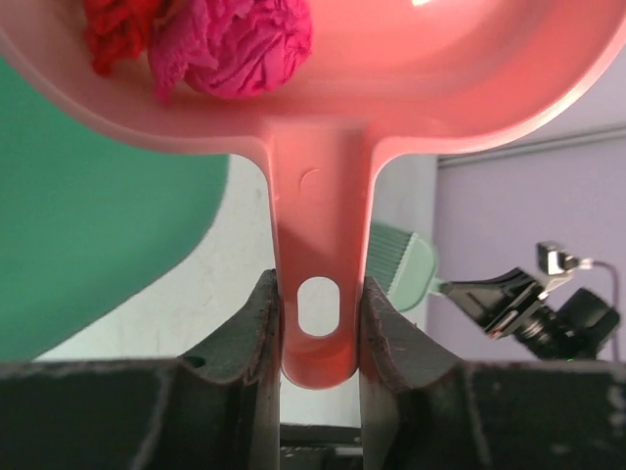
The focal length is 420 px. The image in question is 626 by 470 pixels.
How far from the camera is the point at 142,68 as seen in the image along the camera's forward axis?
0.362 ft

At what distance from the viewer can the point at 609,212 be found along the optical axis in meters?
0.872

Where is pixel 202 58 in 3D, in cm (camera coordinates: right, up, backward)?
(-2.6, 4.2, -10.1)

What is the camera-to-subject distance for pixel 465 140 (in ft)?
0.321

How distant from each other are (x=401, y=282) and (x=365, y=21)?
0.497 m

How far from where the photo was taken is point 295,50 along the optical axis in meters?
0.108

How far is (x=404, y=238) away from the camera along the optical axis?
0.571 meters

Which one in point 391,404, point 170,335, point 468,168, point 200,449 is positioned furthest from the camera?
point 468,168

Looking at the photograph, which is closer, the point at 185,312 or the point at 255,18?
the point at 255,18

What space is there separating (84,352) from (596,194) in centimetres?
100.4

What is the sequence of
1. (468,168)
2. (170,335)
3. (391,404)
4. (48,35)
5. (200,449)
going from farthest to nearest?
1. (468,168)
2. (170,335)
3. (48,35)
4. (391,404)
5. (200,449)

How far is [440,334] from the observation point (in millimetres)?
984

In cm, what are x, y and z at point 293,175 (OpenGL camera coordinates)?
(-0.5, 1.4, -10.4)

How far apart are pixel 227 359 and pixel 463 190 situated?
1.116m

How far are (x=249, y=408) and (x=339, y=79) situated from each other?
0.293 feet

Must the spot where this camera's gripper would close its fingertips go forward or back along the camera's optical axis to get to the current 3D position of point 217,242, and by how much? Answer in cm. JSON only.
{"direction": "forward", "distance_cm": 33.0}

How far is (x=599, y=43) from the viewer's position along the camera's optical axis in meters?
0.090

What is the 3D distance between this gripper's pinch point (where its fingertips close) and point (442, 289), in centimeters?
46.6

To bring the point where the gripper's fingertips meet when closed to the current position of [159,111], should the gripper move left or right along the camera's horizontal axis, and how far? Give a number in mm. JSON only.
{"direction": "left", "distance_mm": 43}

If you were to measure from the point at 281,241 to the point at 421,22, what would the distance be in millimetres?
70

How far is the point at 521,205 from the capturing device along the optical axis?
995 millimetres

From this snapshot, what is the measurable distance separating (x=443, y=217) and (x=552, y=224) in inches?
10.44

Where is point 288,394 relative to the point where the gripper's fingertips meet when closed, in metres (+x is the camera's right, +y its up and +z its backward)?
(-0.038, -0.193, -0.409)

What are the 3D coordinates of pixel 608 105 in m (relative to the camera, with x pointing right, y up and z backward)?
(0.633, 0.277, -0.863)

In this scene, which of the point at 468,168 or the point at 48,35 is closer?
the point at 48,35

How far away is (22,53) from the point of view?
8.7cm

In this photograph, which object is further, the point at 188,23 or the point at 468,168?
the point at 468,168
